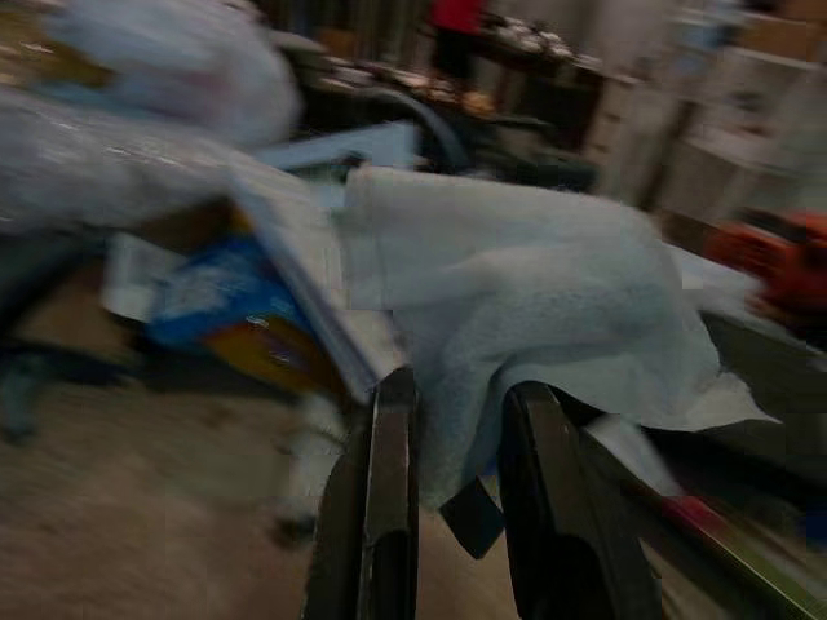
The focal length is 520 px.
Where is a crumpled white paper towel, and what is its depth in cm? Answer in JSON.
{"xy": [517, 278], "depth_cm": 9.8}
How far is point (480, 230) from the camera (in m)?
0.105
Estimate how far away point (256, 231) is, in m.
0.248
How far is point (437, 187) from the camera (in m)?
0.107
